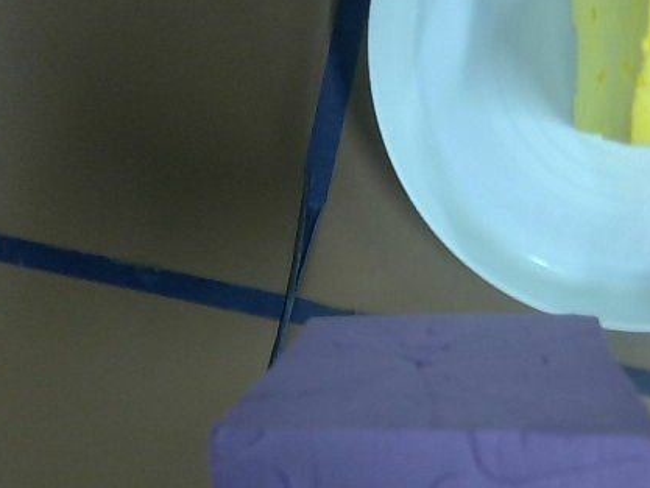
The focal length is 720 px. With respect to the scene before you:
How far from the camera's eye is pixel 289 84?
0.813ft

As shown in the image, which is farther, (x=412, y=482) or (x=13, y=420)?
(x=13, y=420)

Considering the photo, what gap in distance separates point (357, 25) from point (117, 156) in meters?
0.095

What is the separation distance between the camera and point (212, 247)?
263 mm

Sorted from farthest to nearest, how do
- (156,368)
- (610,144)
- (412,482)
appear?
(156,368) > (610,144) > (412,482)

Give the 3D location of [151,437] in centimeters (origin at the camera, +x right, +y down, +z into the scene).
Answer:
(-6.6, 7.4, 28.2)

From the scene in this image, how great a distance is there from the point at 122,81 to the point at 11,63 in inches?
1.49

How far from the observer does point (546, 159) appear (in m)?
0.241

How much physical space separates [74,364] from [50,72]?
0.106 metres

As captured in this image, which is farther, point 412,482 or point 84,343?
point 84,343

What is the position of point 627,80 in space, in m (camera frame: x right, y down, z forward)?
(0.081, -0.044, 0.187)

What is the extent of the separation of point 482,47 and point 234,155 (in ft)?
0.303

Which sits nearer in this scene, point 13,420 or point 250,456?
point 250,456

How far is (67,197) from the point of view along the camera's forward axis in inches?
10.37

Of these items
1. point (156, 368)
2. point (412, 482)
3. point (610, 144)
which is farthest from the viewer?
point (156, 368)

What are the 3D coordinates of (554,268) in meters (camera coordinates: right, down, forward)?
(0.081, 0.009, 0.248)

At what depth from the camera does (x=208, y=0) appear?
24.4 centimetres

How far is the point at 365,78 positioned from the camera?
245 millimetres

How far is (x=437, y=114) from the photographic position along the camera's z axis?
240 millimetres

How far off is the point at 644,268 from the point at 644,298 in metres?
0.011

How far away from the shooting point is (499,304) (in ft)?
0.855

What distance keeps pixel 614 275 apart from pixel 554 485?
0.164 m

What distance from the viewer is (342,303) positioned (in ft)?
0.867
